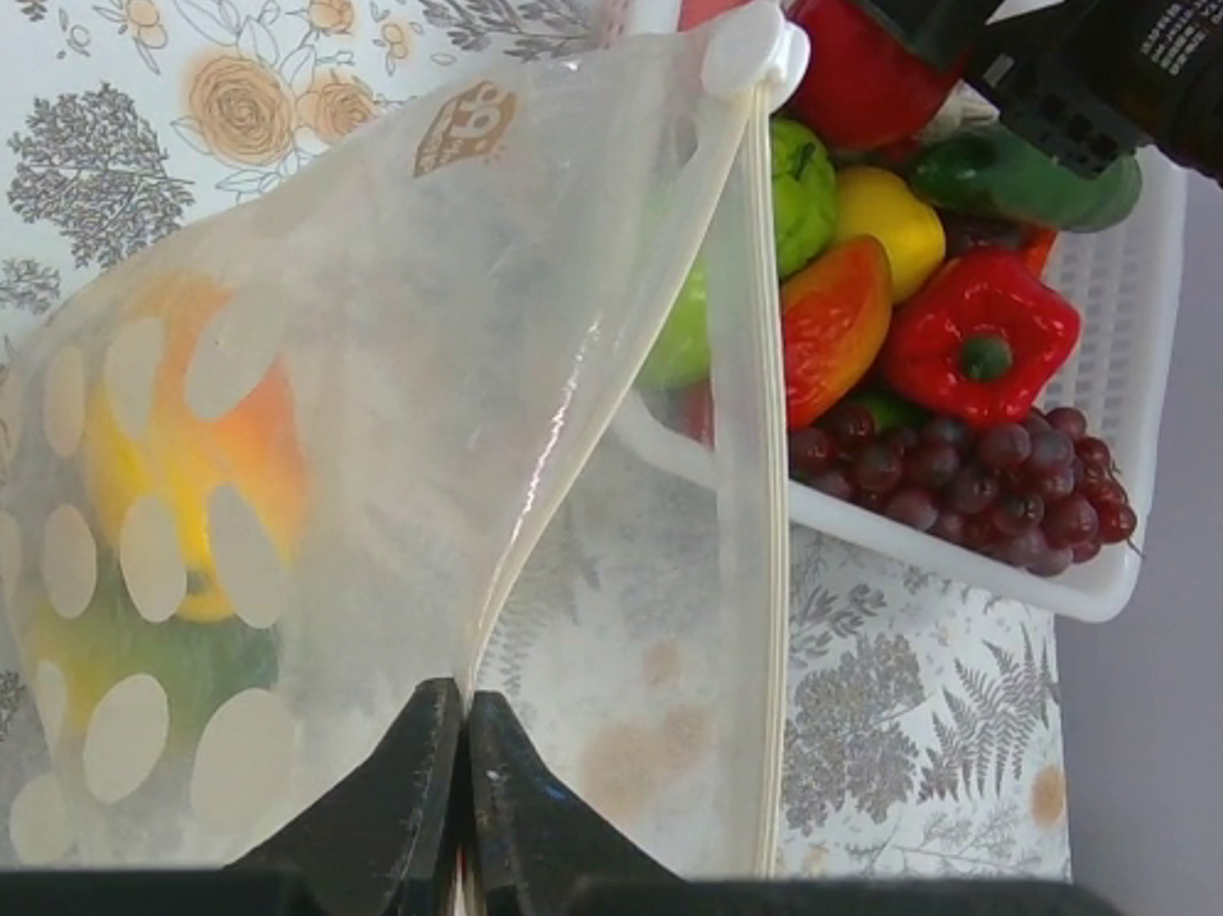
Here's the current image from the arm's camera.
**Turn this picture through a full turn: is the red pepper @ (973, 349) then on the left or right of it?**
right

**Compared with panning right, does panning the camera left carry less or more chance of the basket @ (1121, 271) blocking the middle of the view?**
less

